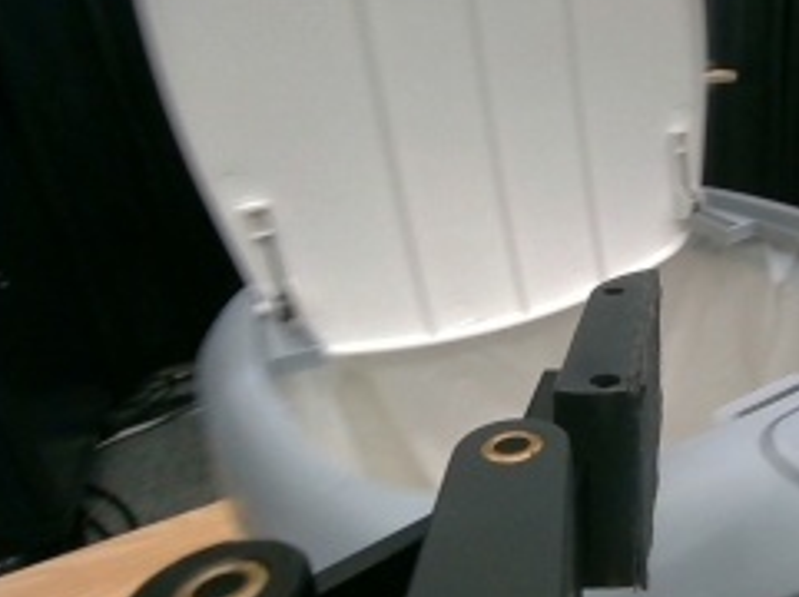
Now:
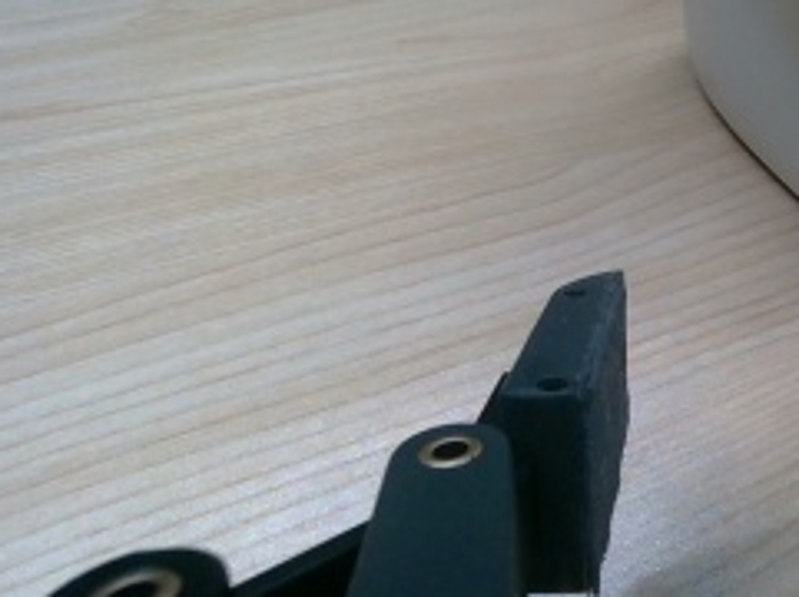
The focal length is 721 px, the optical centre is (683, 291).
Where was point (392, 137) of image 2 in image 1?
out of view
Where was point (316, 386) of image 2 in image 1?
out of view
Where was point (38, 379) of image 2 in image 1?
out of view
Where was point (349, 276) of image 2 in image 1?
out of view
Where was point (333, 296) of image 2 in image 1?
out of view
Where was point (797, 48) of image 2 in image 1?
out of view
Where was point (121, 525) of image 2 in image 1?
out of view
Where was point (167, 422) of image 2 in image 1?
out of view
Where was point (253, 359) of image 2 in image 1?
out of view
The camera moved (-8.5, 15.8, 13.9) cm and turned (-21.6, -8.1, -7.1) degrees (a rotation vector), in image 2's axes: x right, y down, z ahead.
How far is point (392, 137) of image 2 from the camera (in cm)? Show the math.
In image 1: out of view, so can't triangulate
Depth by eye ~ 20.7 cm
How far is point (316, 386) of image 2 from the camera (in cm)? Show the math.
In image 1: out of view, so can't triangulate
Depth by eye ~ 14.7 cm
